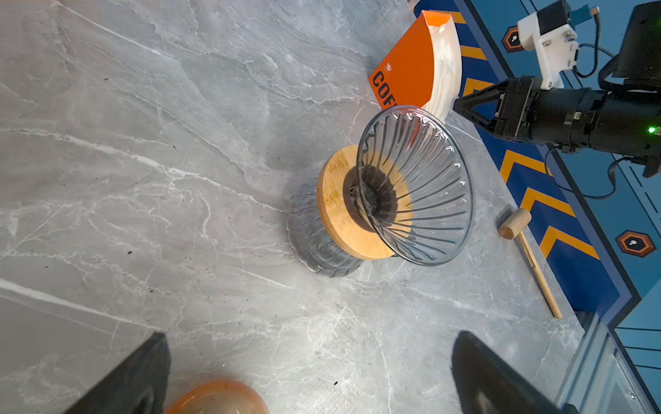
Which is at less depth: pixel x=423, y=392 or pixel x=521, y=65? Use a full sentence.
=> Weighing pixel x=423, y=392 against pixel x=521, y=65 for camera distance, the nearer is pixel x=423, y=392.
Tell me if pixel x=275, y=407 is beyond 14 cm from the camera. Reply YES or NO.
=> YES
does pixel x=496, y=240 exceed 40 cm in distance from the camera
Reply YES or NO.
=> YES
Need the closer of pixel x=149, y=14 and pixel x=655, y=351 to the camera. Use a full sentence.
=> Looking at pixel x=149, y=14 and pixel x=655, y=351, the camera sits closer to pixel x=149, y=14.
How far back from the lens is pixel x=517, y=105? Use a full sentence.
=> The camera's distance to pixel x=517, y=105 comes out to 33.2 cm.
